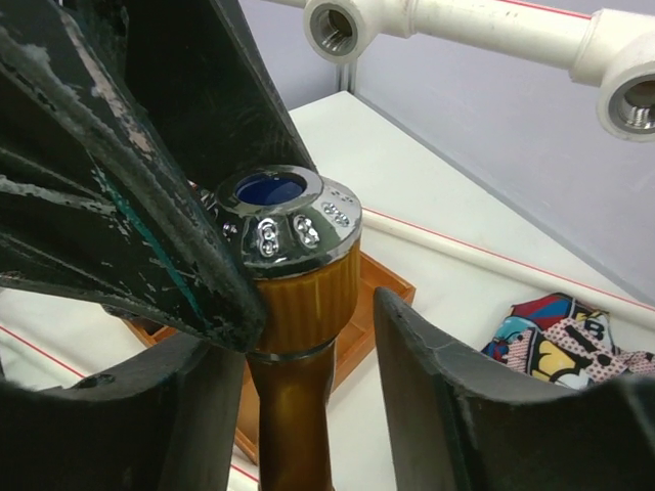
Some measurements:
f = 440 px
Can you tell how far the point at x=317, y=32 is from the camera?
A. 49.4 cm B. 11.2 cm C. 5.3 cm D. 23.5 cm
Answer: D
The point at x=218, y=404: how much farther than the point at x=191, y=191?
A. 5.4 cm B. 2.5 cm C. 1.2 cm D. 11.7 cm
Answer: B
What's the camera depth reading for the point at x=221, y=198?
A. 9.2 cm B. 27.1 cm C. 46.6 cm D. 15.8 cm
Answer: A
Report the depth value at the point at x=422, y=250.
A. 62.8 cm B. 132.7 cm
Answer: A
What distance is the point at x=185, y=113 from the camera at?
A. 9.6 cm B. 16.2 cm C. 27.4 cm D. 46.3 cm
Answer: A
